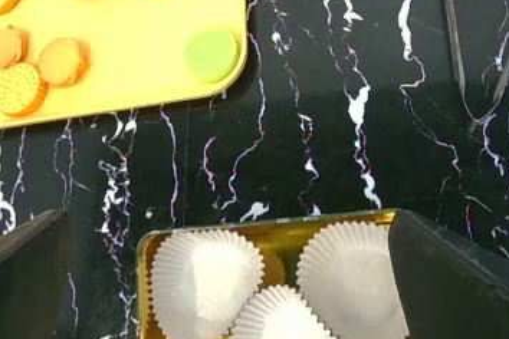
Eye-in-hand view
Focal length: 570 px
**If the robot shifts sideways to the camera's left, does it go away from or toward the orange cookie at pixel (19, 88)?**
Toward

**Would taping a card over the right half of the image leave the orange cookie mostly uncovered?**
Yes

**A puck slides from the tray at pixel (134, 30) horizontally toward the left border of the image. Will it go over the image's central vertical line?**
No

